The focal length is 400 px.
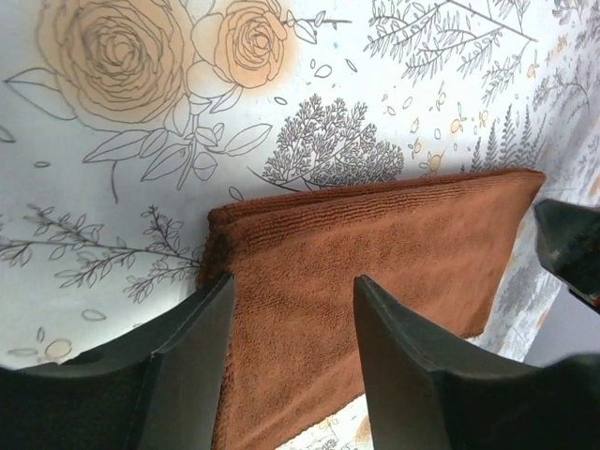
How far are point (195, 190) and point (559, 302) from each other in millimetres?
780

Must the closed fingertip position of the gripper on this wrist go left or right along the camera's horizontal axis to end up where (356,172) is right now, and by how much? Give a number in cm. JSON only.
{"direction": "right", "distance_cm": 2.9}

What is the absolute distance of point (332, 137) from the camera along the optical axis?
0.170 metres

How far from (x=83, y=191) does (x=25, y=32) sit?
41 millimetres

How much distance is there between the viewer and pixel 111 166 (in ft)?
0.377

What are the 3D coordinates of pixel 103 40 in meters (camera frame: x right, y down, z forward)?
(-0.050, -0.047, 0.102)

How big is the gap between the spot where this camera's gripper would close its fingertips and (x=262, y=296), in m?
0.019

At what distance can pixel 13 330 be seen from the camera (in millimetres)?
114

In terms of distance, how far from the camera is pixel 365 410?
31.1cm

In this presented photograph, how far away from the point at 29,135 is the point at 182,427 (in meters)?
0.079

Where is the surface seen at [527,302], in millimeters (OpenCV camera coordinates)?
(306, 104, 538)

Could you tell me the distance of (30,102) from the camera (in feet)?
0.317

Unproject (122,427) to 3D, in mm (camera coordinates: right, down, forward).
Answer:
(-25, 29, 56)

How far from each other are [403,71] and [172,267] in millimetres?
132

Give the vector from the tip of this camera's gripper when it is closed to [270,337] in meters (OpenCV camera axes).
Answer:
(-0.010, 0.027, 0.025)

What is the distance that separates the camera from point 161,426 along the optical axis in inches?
2.78

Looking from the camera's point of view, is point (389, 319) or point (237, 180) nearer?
point (389, 319)

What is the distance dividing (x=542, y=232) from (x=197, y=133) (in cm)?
30.7

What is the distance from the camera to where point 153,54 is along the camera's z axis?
4.37 inches

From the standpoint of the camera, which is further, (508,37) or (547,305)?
(547,305)

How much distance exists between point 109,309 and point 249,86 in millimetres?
87

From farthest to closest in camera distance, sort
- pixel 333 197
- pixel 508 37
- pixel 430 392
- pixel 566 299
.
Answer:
1. pixel 566 299
2. pixel 508 37
3. pixel 333 197
4. pixel 430 392

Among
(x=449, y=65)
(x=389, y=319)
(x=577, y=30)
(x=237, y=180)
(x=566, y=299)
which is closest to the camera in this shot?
(x=389, y=319)

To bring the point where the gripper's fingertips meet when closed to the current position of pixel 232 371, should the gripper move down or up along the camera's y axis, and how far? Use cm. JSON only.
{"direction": "down", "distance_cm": 3.9}

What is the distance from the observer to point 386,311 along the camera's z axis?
0.104 metres

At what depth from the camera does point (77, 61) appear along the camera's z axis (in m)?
0.100

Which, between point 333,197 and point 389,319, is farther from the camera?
point 333,197
